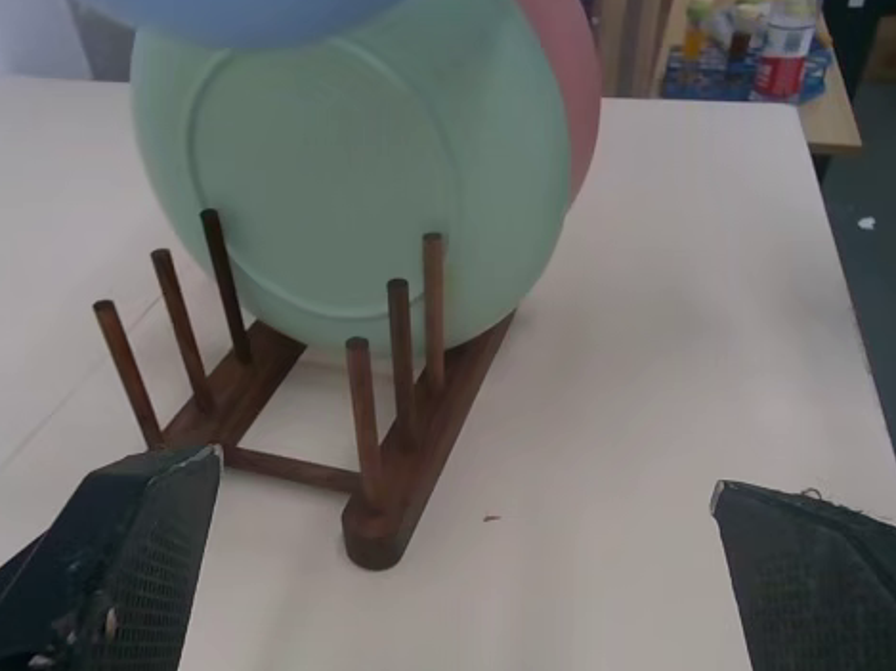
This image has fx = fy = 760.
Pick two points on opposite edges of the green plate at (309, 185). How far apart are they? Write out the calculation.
Actual span: about 16.0 cm
Edge pixels: (166, 208), (568, 146)
Span in the image = sqrt((568 - 166)^2 + (208 - 146)^2) = 407 px
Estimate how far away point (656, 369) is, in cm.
34.3
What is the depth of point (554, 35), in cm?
25.7
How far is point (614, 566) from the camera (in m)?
0.262
